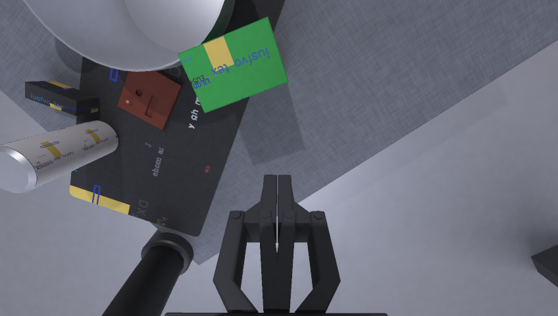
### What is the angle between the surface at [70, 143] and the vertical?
0 deg

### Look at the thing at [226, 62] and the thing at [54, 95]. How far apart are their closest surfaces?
195 mm

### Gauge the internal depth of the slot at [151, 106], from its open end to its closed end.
4 mm

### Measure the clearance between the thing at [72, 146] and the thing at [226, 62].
198 mm

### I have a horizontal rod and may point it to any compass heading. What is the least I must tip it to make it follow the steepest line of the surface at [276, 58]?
1 deg

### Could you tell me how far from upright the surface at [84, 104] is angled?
0 deg

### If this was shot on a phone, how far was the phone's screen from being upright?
69 deg

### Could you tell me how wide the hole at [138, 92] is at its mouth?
10 mm

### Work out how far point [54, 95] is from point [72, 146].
79 mm

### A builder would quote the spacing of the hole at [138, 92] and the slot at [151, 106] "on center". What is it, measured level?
24 mm

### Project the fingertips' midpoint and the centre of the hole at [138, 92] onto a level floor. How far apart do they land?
204 mm

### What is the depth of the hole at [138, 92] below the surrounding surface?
5 mm

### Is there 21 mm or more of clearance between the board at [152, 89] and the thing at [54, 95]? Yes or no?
yes

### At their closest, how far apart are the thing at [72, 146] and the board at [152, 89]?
37 mm

